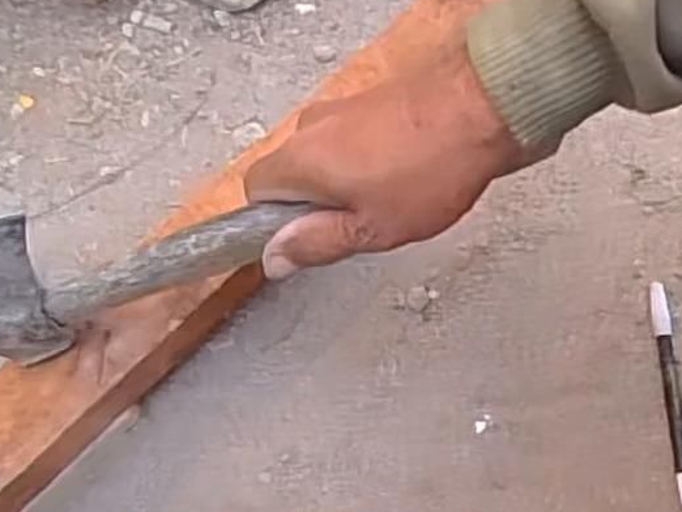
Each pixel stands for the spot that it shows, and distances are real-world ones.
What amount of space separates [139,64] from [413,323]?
0.273 metres

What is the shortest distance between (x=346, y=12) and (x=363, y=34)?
0.022 metres

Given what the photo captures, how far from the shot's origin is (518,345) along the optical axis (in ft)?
1.780

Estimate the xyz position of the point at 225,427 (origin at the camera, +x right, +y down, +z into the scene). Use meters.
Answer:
(-0.070, 0.104, 0.513)

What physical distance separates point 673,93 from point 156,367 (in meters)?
0.295

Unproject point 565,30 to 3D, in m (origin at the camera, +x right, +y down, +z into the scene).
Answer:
(0.087, -0.087, 0.342)

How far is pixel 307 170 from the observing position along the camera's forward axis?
1.298 ft

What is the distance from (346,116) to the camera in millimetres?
395

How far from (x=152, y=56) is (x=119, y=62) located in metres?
0.023

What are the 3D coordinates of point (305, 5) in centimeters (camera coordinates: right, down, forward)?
(-2.6, -18.2, 64.9)

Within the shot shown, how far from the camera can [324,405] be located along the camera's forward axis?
52.0 centimetres

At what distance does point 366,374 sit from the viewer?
1.743 feet

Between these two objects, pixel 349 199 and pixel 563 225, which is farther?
pixel 563 225

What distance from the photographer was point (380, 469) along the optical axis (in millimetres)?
505

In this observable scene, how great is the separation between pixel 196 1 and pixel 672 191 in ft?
1.187

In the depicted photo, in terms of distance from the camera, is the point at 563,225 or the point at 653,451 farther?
the point at 563,225

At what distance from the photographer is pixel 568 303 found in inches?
21.83

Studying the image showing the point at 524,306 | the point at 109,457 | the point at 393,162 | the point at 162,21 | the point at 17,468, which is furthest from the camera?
the point at 162,21

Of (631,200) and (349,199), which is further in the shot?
(631,200)

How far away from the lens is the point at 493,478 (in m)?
0.504

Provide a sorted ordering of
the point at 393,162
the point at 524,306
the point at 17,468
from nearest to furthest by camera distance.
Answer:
the point at 393,162 < the point at 17,468 < the point at 524,306

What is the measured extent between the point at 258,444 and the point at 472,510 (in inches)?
5.22

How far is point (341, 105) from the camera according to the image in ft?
1.319
